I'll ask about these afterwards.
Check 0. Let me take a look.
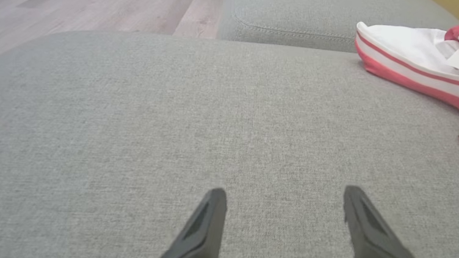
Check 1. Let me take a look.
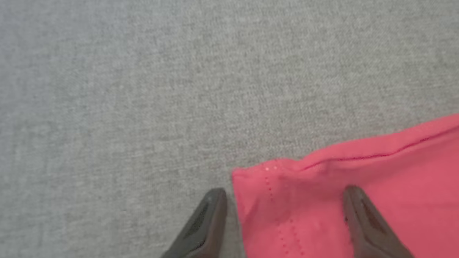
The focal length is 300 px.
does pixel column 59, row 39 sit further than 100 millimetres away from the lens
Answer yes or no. yes
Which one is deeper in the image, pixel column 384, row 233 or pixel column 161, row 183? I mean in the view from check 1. pixel column 161, row 183
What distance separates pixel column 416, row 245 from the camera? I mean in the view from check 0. 142 millimetres
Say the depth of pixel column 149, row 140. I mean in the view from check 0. 214 millimetres
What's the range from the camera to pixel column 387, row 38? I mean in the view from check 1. 120 millimetres
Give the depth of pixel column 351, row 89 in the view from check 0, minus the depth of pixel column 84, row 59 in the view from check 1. 135 millimetres
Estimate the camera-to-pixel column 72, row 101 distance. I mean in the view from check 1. 130 millimetres
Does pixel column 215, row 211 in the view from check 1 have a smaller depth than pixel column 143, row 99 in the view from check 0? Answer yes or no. yes
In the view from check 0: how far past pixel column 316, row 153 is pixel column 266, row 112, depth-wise 38 millimetres
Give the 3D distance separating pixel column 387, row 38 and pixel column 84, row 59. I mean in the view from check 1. 127 millimetres
